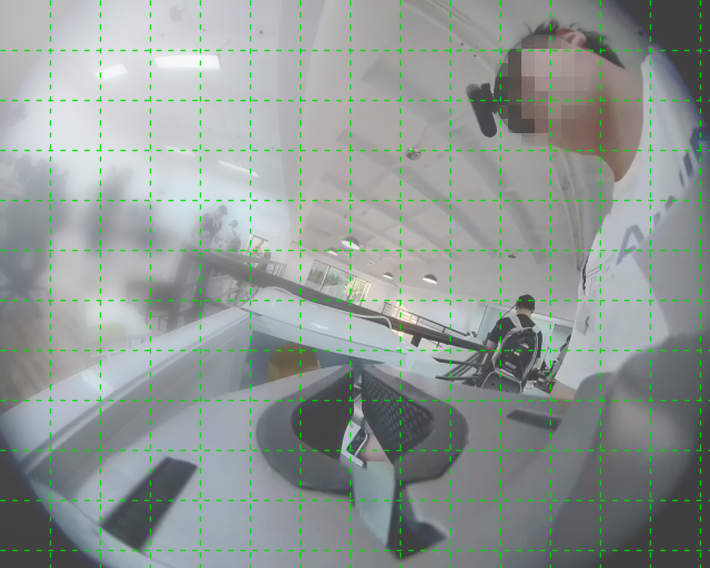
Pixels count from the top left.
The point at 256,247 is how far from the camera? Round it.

approx. 5.0 m

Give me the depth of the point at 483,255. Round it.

approx. 5.0 m

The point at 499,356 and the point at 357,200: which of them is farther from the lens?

the point at 357,200

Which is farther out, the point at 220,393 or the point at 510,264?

the point at 510,264

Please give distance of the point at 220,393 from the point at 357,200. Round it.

approx. 5.1 m

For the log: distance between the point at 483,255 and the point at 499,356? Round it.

approx. 5.3 m

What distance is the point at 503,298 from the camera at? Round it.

approx. 4.1 m

